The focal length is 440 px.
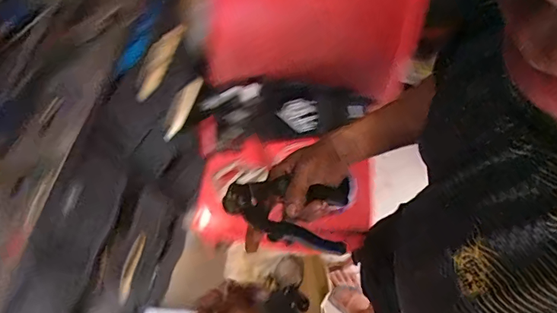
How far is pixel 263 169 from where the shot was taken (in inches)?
41.12

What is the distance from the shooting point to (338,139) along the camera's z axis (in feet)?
1.74

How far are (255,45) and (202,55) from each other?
0.20 metres

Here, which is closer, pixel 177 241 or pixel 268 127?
pixel 268 127

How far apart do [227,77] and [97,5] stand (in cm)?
43.1

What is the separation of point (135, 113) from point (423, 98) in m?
0.55

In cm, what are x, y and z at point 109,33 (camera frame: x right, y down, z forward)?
(-26.9, -19.7, 69.8)

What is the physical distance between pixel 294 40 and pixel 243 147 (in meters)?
0.29

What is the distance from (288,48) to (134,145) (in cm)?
43.8

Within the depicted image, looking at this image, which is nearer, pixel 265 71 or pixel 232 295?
pixel 232 295

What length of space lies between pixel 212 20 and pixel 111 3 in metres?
0.41

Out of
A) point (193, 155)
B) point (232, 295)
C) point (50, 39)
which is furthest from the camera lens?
point (193, 155)

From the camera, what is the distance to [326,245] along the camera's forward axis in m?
0.55

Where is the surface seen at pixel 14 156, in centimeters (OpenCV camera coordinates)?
(-38.3, -0.1, 63.7)

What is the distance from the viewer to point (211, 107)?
42.91 inches

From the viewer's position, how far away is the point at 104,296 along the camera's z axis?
92.8 centimetres

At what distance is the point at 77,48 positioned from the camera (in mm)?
674

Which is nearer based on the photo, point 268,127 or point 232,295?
point 232,295

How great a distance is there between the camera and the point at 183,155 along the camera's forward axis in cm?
116.9

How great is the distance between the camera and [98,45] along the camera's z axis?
27.17 inches

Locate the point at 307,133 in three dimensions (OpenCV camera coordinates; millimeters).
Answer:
(72, -57, 1072)

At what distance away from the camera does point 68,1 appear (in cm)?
69.9

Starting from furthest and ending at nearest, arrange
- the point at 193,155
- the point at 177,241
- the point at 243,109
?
the point at 177,241, the point at 193,155, the point at 243,109
